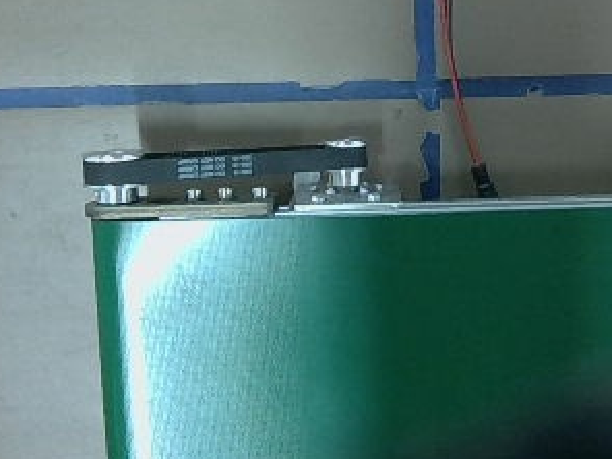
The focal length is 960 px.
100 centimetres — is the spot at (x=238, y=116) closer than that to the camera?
yes
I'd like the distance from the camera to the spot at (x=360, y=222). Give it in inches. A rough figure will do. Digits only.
16
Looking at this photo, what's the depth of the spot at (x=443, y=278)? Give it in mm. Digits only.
414
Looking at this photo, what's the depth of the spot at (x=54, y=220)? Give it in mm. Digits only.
492
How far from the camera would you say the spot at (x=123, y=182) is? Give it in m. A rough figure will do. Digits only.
0.42
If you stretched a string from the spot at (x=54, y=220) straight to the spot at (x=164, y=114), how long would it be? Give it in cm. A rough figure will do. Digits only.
8
